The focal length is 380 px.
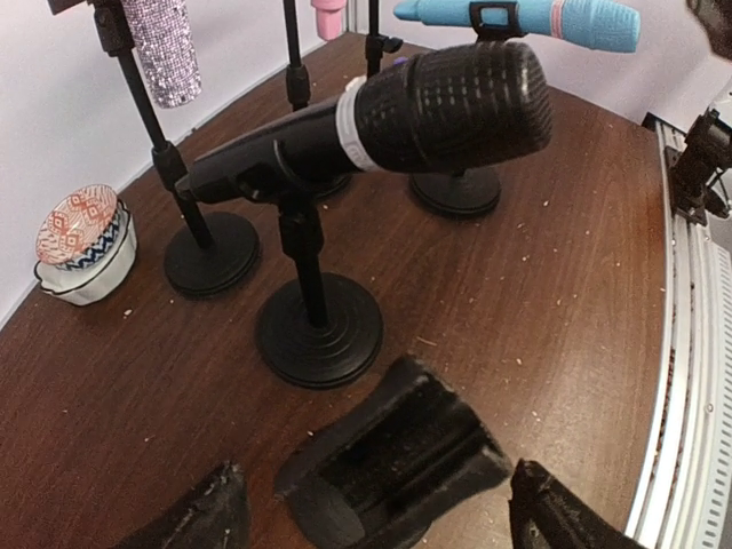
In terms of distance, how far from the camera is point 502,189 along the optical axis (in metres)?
0.458

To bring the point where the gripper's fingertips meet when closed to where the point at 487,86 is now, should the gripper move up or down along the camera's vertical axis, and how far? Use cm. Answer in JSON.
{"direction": "up", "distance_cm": 11.0}

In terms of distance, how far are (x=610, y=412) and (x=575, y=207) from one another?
26.5 centimetres

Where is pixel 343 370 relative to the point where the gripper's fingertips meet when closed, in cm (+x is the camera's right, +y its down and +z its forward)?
(-2.8, 1.6, 22.1)

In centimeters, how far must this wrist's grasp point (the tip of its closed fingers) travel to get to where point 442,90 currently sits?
11.2

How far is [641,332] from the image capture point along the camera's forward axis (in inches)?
13.73

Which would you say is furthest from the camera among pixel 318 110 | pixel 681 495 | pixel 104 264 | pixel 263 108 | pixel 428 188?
pixel 263 108

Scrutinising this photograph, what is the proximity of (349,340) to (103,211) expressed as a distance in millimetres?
346

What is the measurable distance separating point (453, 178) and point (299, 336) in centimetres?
26.1

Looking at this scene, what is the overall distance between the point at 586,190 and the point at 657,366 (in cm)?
25.8

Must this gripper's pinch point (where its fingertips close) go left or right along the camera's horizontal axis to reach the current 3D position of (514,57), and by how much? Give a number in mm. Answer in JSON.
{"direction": "right", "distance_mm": 39}

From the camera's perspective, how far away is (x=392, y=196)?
44.4cm

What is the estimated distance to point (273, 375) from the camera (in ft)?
1.064

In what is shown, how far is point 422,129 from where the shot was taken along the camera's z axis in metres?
0.110

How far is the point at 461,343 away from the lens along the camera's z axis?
0.344 m

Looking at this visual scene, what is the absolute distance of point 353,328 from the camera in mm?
333

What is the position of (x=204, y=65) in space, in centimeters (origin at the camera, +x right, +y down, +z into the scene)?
(-28.1, -35.9, 51.6)

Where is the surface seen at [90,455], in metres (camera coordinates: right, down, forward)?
(-0.267, 0.159, 0.269)

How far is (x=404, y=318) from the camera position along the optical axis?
1.172 feet

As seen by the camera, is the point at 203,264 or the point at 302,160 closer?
the point at 302,160

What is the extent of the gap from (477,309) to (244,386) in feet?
0.748

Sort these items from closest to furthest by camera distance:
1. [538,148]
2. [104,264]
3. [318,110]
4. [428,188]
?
[538,148], [318,110], [104,264], [428,188]

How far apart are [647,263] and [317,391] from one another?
416 millimetres

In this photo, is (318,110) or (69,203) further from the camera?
(69,203)

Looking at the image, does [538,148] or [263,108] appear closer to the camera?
[538,148]

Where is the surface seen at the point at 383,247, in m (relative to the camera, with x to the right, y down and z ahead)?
(0.008, -0.041, 0.402)

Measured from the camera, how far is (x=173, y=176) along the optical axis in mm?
284
